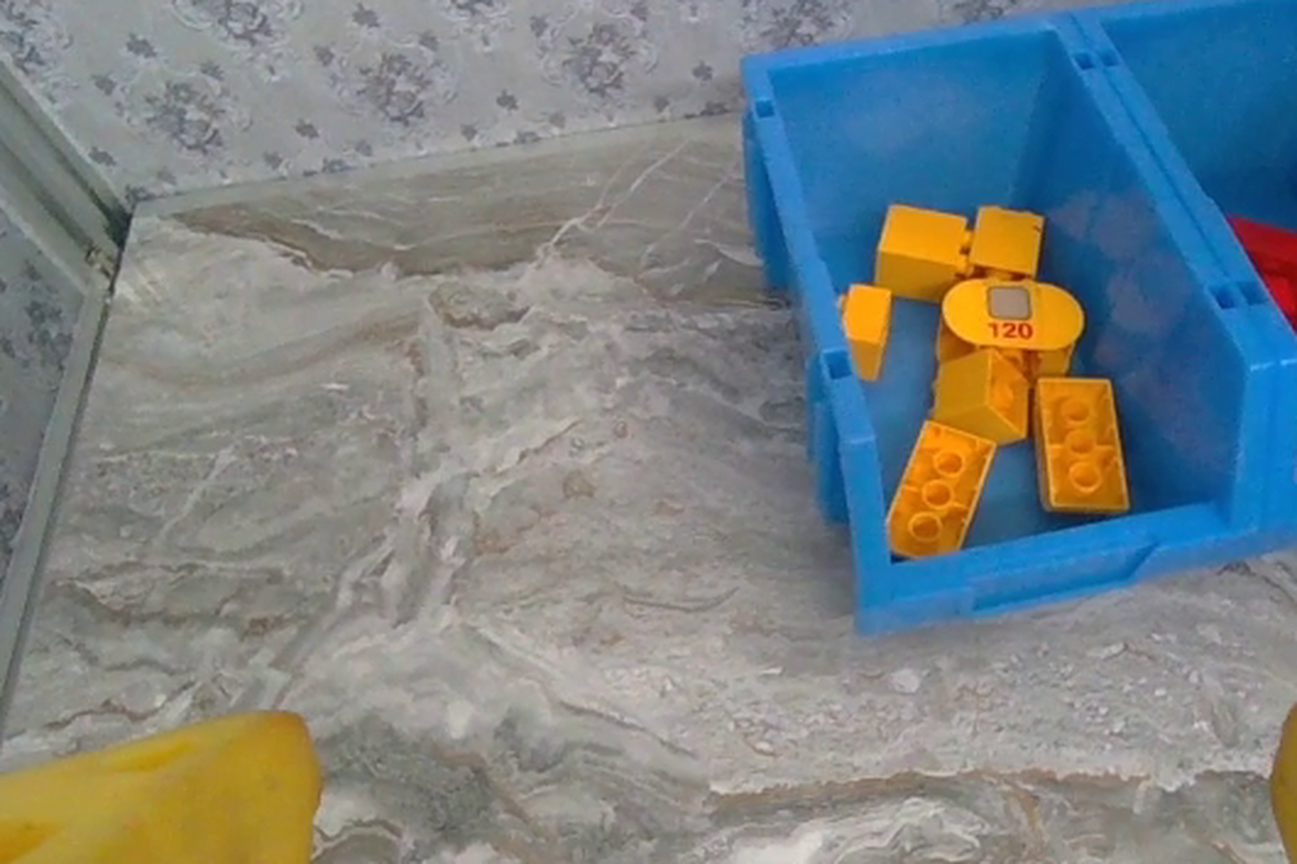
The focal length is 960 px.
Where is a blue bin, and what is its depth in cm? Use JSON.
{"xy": [1293, 104], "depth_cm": 48.0}
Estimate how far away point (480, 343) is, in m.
0.482
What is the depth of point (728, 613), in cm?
40.1
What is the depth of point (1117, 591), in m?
0.400
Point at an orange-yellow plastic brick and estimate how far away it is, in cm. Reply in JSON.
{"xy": [950, 461], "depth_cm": 41.3}
